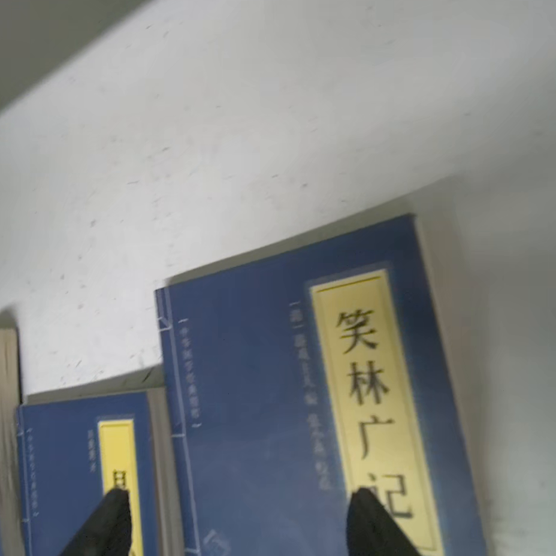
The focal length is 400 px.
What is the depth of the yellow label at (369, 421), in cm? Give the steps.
Physical size ≈ 3.0 cm
Endpoints: (336, 429), (415, 412)
Size in the image = √((415 − 336)² + (429 − 412)²) = 81 px
Depth = focal length × physical size / size in the image = 400 × 3.0 / 81 = 14.8 cm
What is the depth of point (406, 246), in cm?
13.9
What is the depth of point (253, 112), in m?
0.20
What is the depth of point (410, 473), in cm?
13.7
